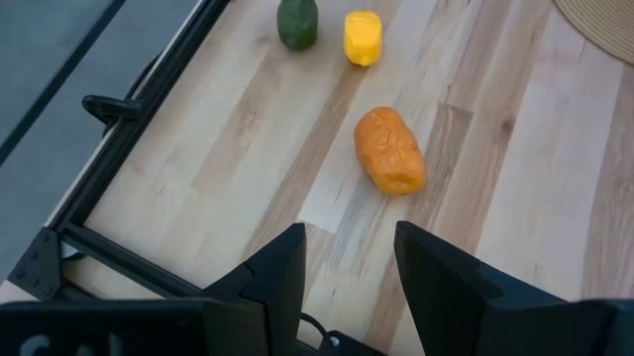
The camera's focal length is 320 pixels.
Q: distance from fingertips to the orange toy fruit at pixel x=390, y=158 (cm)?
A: 20 cm from the fingertips.
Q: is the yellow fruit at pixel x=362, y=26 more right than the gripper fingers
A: yes
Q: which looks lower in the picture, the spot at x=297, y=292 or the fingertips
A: The spot at x=297, y=292 is lower in the picture.
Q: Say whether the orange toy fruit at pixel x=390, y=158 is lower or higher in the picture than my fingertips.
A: In the picture, the orange toy fruit at pixel x=390, y=158 appears higher than the fingertips.
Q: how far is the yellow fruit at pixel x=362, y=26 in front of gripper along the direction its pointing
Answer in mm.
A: Approx. 299 mm.
